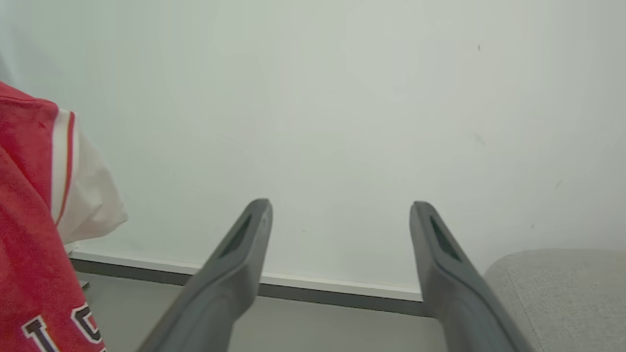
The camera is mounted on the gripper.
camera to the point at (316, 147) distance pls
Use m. 0.737
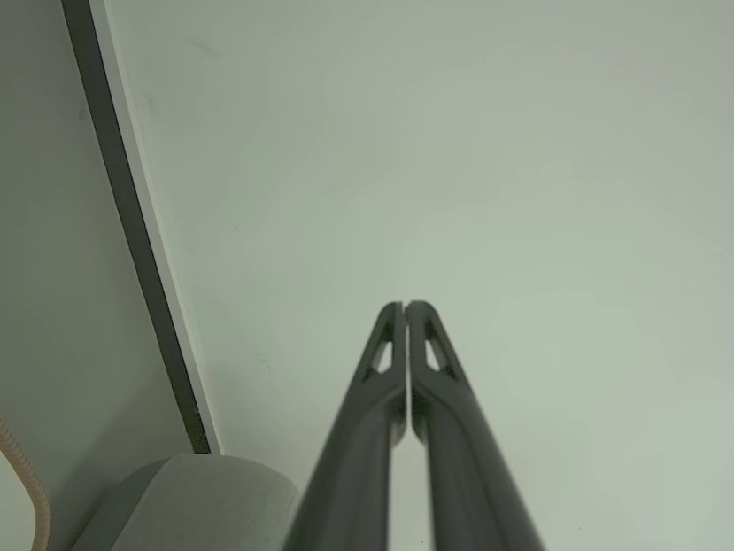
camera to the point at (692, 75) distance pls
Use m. 0.581
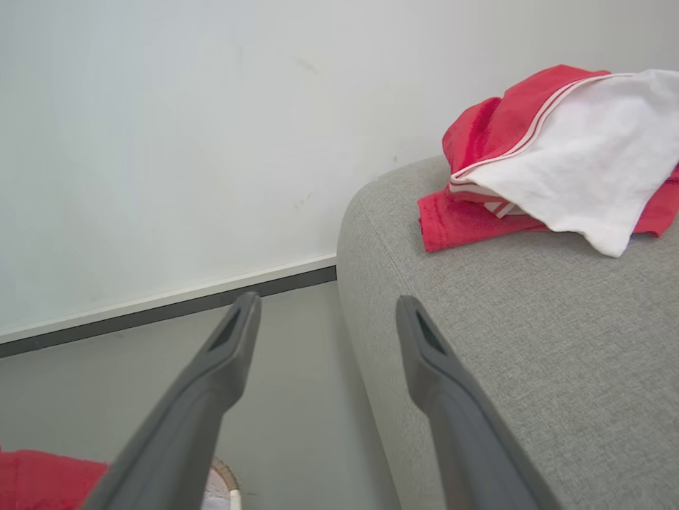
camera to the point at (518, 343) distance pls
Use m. 0.200
